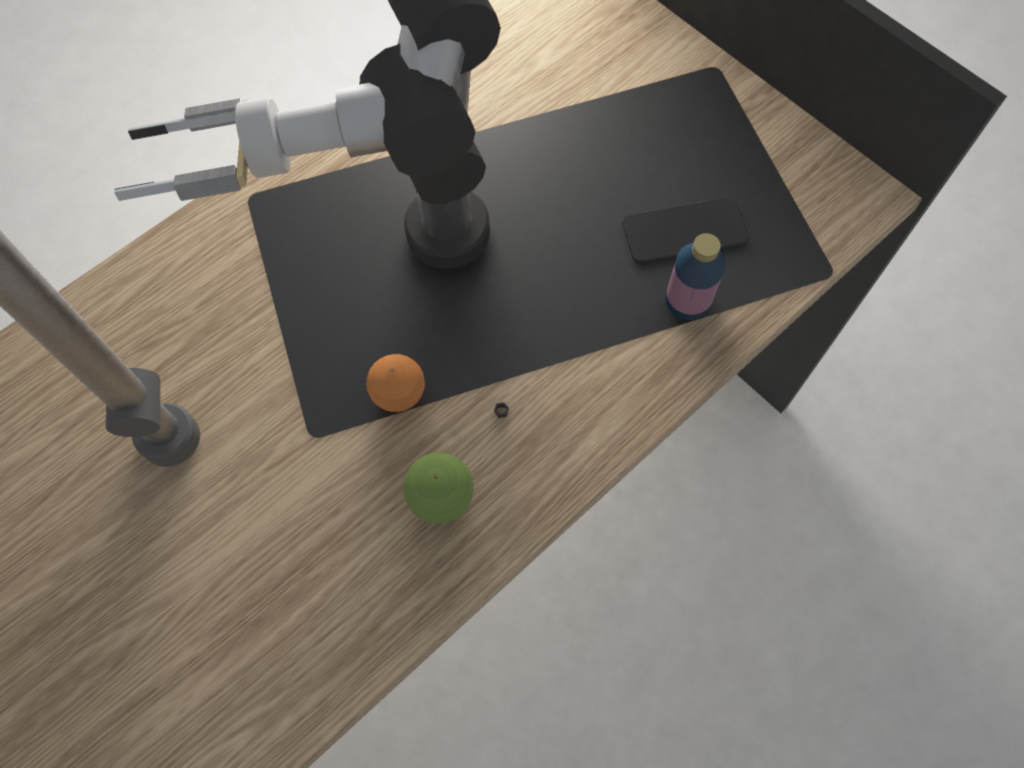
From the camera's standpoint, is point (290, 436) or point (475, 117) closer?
point (290, 436)

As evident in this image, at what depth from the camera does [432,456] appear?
3.244 feet

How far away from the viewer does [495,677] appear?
1668mm

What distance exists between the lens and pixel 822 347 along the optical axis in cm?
159.9

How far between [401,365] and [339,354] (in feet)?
0.377

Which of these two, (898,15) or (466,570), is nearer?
(466,570)

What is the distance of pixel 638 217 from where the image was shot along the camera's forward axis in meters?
1.176

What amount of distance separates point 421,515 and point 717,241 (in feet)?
1.491

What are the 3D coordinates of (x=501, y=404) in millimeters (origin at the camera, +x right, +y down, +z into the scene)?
(-13, 25, 1071)

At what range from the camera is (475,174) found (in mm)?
1014

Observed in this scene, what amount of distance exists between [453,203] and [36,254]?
1426 millimetres

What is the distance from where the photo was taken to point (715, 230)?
1166 mm

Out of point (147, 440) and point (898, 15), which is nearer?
point (147, 440)

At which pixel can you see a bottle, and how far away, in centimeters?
(695, 278), 103.9 centimeters

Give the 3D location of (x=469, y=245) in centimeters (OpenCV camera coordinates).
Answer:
(-5.4, -17.5, 113.0)

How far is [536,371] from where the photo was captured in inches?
43.21

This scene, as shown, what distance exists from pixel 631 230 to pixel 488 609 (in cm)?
86.4

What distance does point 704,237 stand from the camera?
1.021m
